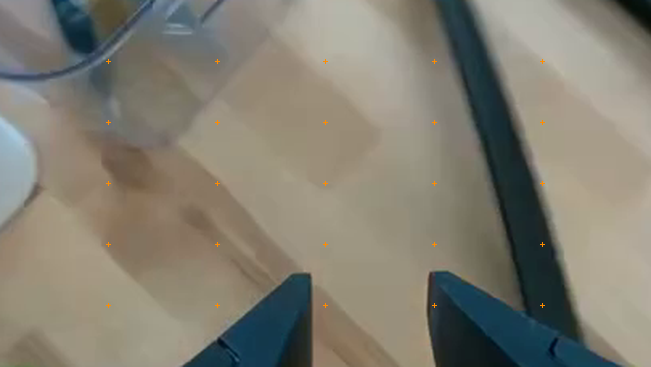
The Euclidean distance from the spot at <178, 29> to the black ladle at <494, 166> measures 17 centimeters.
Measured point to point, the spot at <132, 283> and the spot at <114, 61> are 11 centimeters apart.
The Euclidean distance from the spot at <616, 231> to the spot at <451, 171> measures 9 centimeters.
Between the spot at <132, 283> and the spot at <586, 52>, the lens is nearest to the spot at <132, 283>.
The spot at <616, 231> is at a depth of 26 centimeters.
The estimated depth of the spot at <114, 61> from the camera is 26 centimeters.
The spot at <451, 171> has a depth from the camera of 26 centimeters.
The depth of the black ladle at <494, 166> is 25 centimeters.
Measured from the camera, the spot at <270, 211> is 25 centimeters away.
